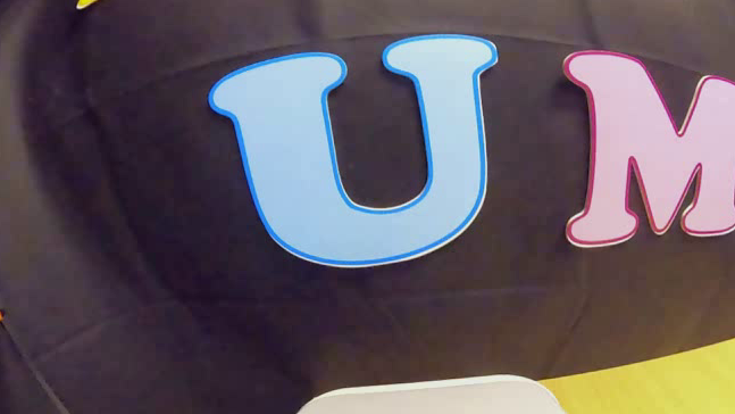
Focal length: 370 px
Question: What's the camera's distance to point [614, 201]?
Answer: The camera is 41.8 centimetres from point [614, 201].

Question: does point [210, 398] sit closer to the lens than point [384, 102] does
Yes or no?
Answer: No.

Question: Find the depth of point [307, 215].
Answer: 44.8 centimetres.

